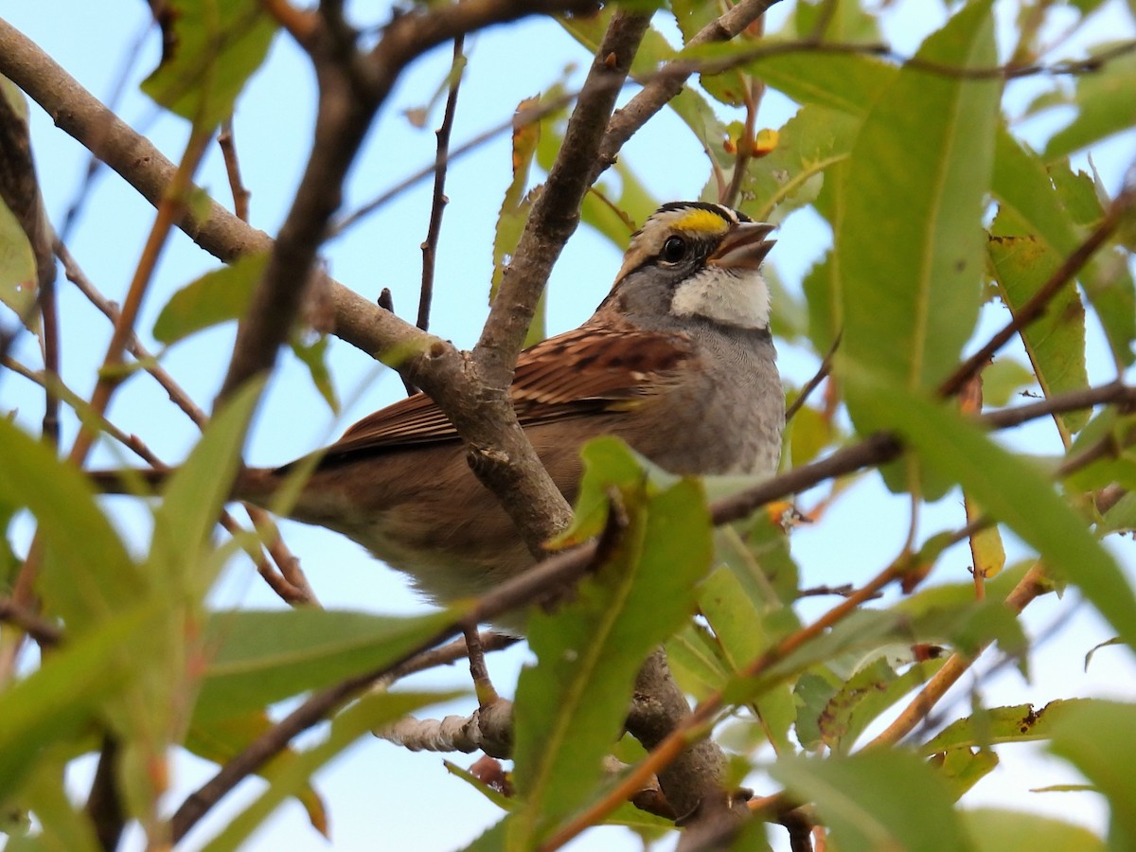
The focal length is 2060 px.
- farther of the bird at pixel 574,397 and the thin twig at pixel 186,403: the bird
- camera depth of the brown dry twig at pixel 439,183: 420mm
